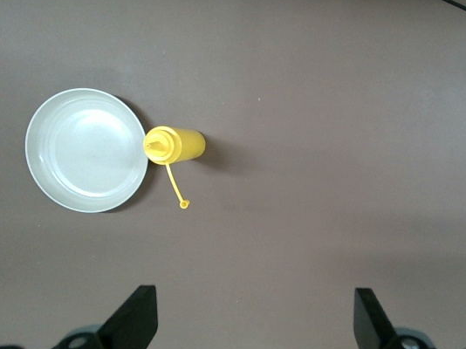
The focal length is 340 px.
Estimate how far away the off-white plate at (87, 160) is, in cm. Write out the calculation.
True span ≈ 19.7 cm
Edge pixels: (79, 89), (92, 212)
Span in the image = sqrt((92 - 79)^2 + (212 - 89)^2) = 124 px
Depth = focal length * true span / span in the image = 340 * 19.7 / 124 = 54.0 cm
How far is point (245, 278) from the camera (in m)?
0.577
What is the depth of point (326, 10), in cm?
52.9
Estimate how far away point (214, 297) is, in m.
0.582
